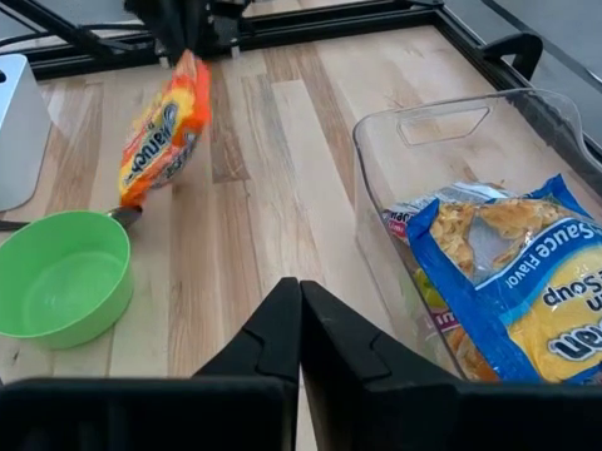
What's the distance from my viewpoint to the packet seen at (166, 132)? Answer in mm. Number only. Answer: 328
Point (149, 50): less than 1400 millimeters from camera? Yes or no? Answer: Yes.
Under 800 millimeters from the camera, point (200, 249)? Yes or no? Answer: Yes.
Using depth, how far is point (149, 50) from the packet seen at (166, 132)? Answer in mm. Number only. Answer: 338
Estimate how far from the lens point (337, 138) is. Answer in mm. Number only. Answer: 470
